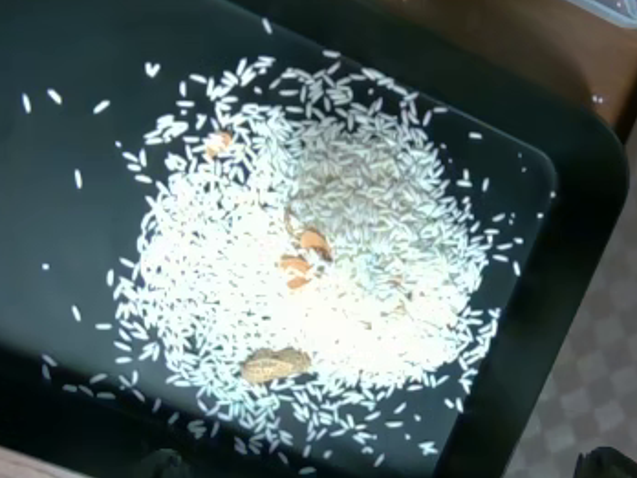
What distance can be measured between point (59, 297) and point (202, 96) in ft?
0.316

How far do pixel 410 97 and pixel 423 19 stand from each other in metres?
0.033

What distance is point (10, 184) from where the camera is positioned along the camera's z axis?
24.0 cm

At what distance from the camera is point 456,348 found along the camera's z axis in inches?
9.74

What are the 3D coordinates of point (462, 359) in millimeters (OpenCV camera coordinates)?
(62, 52, 248)

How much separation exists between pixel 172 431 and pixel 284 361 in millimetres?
53

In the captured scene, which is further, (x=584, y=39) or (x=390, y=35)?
(x=584, y=39)

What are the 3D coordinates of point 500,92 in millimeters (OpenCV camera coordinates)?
(70, -56, 226)

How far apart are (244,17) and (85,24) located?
2.34 inches

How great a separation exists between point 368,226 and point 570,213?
8.5 centimetres

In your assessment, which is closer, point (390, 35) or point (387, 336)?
point (390, 35)

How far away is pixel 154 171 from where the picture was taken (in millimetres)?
241

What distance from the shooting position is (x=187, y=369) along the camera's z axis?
24.5cm

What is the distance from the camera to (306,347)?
0.801ft

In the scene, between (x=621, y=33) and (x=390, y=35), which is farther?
(x=621, y=33)

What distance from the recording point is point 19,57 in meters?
0.238

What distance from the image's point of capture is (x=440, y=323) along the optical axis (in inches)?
9.67

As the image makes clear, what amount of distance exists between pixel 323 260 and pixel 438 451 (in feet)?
0.319

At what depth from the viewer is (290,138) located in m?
0.241

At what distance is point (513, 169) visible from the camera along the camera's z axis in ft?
0.804

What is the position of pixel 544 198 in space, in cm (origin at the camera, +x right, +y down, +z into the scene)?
(9.7, -1.7, 24.6)
